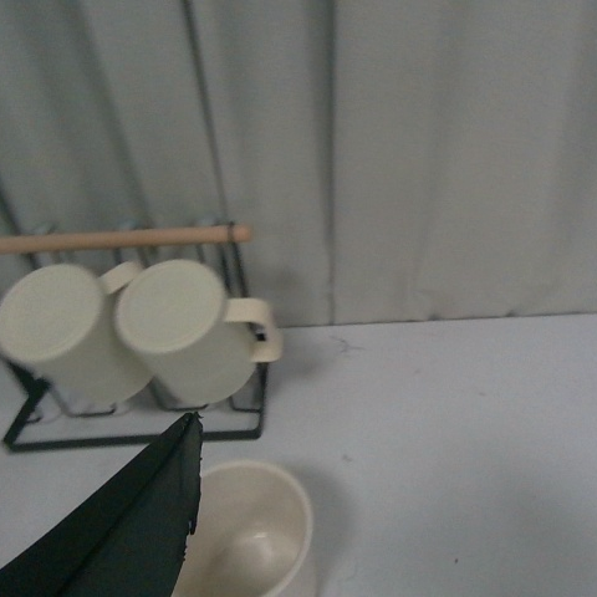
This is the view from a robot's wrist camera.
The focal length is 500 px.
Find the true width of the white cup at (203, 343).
7.6 centimeters
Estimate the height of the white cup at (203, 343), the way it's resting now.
16.9 centimeters
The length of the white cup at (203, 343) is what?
11.6 centimeters
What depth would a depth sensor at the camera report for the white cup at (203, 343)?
33.1 centimeters
